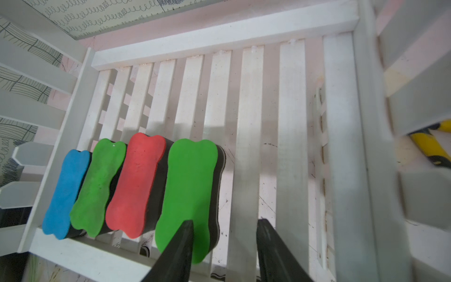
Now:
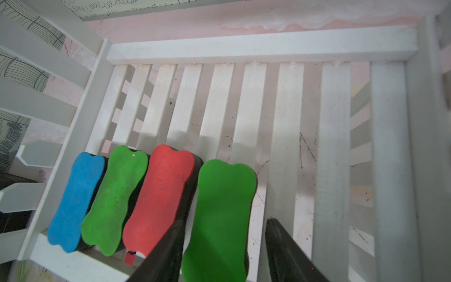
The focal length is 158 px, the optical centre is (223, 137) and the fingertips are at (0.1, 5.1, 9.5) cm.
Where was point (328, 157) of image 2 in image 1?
[287, 127]
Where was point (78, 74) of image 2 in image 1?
[66, 81]
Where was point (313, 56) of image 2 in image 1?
[270, 37]
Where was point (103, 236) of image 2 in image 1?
[89, 220]
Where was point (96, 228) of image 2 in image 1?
[83, 213]
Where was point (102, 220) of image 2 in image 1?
[88, 206]
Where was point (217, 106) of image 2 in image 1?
[189, 95]
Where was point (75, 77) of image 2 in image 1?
[63, 85]
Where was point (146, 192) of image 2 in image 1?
[124, 176]
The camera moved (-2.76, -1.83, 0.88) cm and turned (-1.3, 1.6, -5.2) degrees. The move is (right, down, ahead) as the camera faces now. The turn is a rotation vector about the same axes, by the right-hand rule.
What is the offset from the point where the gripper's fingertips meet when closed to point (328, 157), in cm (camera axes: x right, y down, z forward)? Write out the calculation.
In image 1: (287, 127)
Lens distortion: small
Corrected for the turn = (287, 127) rotated by (1.3, -1.6, 5.2) degrees = (283, 129)
Shift in x = 283 - 328 = -45 px
Pixels from centre = 283 - 223 = 60 px
Depth = (focal length * move right - pixels from centre * move ahead) / shift = (158 * (-2.76) - 60 * 0.88) / (-45) = (-436.08 - 52.8) / (-45) = -488.88 / (-45) = 10.9 cm
Right of the camera = (x - centre x) * depth / focal length = (328 - 223) * 10.9 / 158 = 7.2 cm
Down from the camera = (y - centre y) * depth / focal length = (157 - 137) * 10.9 / 158 = 1.4 cm
From the fingertips = (right, down, depth) - fingertips = (7.2, 1.4, 10.9) - (0.1, 5.1, 9.5) = (7.1, -3.7, 1.4) cm
Between the fingers? no
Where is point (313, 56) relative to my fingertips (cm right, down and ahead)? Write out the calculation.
In image 1: (270, 37)
Lens distortion: small
Corrected for the turn = (270, 37) rotated by (1.3, -1.6, 5.2) degrees = (275, 37)
Shift in x = 275 - 313 = -38 px
Pixels from centre = 275 - 223 = 52 px
Depth = (focal length * move right - pixels from centre * move ahead) / shift = (158 * (-2.76) - 52 * 0.88) / (-38) = (-436.08 - 45.76) / (-38) = -481.84 / (-38) = 12.7 cm
Right of the camera: about 7.3 cm
Down from the camera: about -6.1 cm
From the fingertips = (right, down, depth) - fingertips = (7.3, -6.1, 12.7) - (0.1, 5.1, 9.5) = (7.2, -11.2, 3.2) cm
Between the fingers? no
